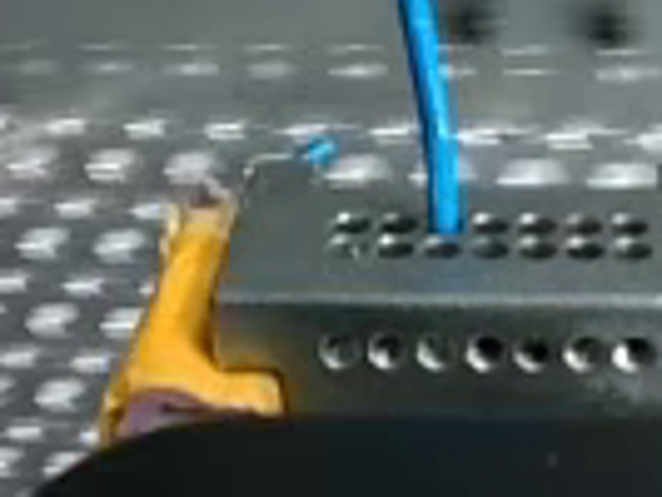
Q1. Give me the direct distance from the point at <166, 211> to the point at <62, 310>. In meters, please.
A1. 0.040 metres

Q2. Give me the direct distance from the point at <216, 365> to the point at <97, 91>. In meters, please.
A2. 0.242 metres

Q3. Give me the direct distance from the point at <430, 216> to the point at <564, 131>. In meters, please.
A3. 0.200 metres

Q4. Tell me the distance between the camera and the point at <564, 131>. In meters, please.
A4. 0.318 metres

Q5. Taking the point at <430, 216> as the closer one, how much farther is the point at <62, 310> (meters)?
A5. 0.252 metres

Q6. For this image, determine the depth of the point at <455, 380>. In meters, please.
A6. 0.116 metres

Q7. In this picture, how far from the camera is the point at <166, 211> (meters)?
A7. 0.357 metres

Q8. The point at <216, 365> — depth (meters)?
A8. 0.119 metres

